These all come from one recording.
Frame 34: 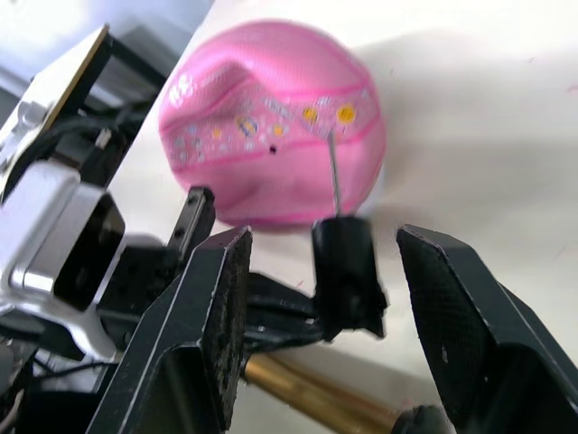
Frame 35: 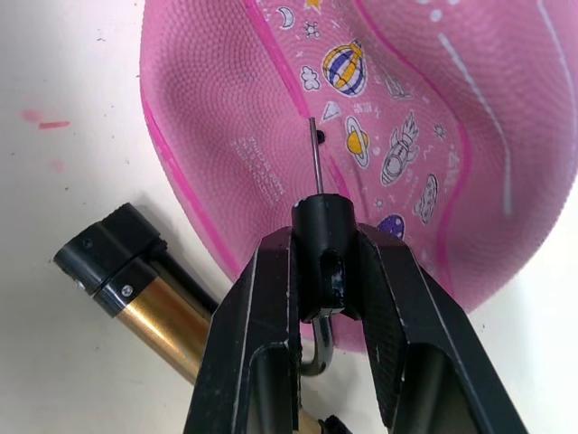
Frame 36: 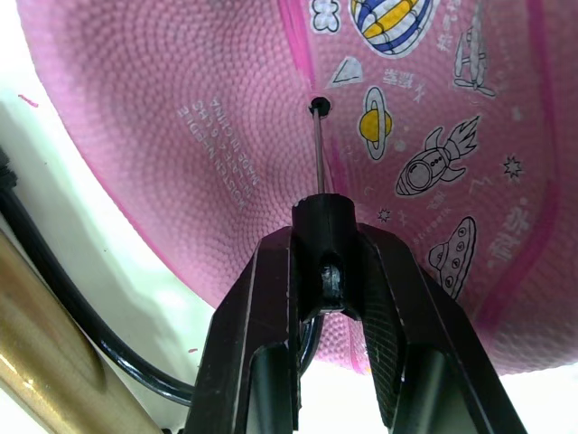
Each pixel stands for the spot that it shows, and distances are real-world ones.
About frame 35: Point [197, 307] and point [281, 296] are 13.9 cm apart.
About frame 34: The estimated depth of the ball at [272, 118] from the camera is 25.3 cm.
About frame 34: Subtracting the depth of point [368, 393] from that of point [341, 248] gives -11.7 cm.
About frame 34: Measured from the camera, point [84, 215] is 12.1 cm away.
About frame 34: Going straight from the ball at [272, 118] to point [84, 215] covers 16.0 cm.
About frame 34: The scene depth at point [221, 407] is 6.3 cm.
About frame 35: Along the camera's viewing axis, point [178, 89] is 12.1 cm out.
